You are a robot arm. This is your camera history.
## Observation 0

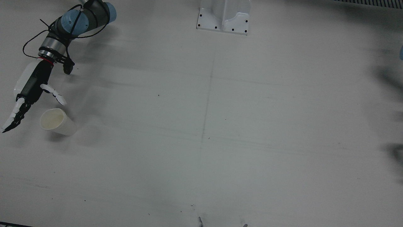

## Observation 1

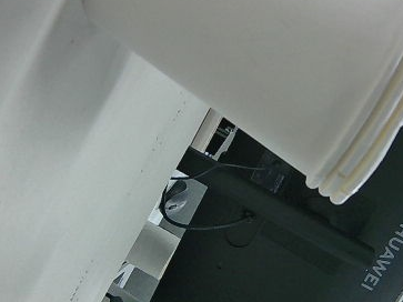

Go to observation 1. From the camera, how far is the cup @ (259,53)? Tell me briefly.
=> Its depth is about 17.2 cm.
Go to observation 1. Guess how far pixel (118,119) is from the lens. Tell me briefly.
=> I'd say 30.0 cm.
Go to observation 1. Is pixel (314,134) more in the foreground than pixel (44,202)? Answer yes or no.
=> Yes.
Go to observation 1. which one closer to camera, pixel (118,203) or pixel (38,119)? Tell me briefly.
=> Pixel (38,119) is closest.
